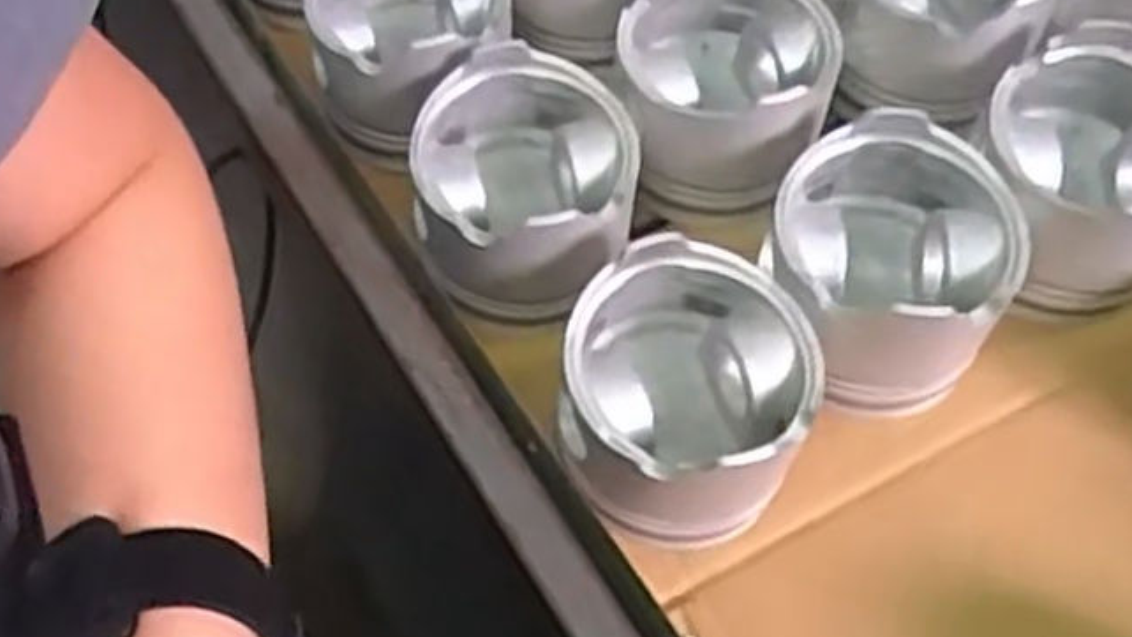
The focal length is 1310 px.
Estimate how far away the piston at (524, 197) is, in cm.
55.0
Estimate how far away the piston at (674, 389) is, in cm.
50.6
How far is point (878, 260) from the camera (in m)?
0.49
